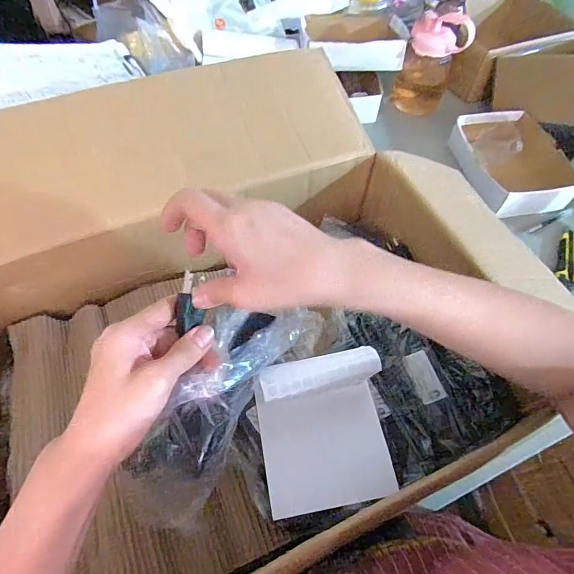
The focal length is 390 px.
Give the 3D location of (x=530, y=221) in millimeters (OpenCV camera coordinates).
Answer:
(474, -126, 757)

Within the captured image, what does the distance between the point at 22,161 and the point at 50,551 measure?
16.44 inches

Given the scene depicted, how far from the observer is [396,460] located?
397 mm

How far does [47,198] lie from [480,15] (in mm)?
1282

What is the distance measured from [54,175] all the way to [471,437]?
1.865ft

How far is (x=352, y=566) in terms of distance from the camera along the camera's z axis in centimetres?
31.3

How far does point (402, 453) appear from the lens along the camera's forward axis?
1.313 ft

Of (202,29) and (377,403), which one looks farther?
(202,29)

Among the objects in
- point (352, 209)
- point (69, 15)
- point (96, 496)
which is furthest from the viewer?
point (69, 15)

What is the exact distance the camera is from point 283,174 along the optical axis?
0.51 meters

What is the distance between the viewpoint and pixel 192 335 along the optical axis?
0.32m

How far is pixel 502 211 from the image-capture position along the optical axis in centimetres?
75.2

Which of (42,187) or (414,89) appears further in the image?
(414,89)

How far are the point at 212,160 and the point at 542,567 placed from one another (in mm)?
495

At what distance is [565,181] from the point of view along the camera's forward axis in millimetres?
787

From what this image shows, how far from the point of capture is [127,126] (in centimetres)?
48.8

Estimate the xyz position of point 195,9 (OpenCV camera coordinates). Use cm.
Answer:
(-20.3, -61.6, 87.1)

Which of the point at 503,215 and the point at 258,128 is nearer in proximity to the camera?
the point at 258,128

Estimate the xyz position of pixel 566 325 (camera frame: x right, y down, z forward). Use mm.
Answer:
(217, 30, 301)

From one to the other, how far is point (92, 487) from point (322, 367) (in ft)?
0.71

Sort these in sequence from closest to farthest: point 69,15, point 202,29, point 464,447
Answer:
point 464,447 → point 202,29 → point 69,15

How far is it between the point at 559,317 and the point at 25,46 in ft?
3.02

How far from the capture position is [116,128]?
0.49 meters
